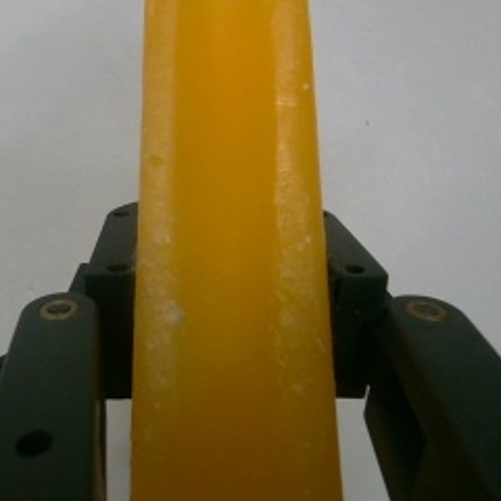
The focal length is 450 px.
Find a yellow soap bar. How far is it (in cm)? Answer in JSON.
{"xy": [234, 439], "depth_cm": 6.8}
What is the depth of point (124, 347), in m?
0.085
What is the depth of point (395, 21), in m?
0.201
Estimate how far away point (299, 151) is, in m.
0.081
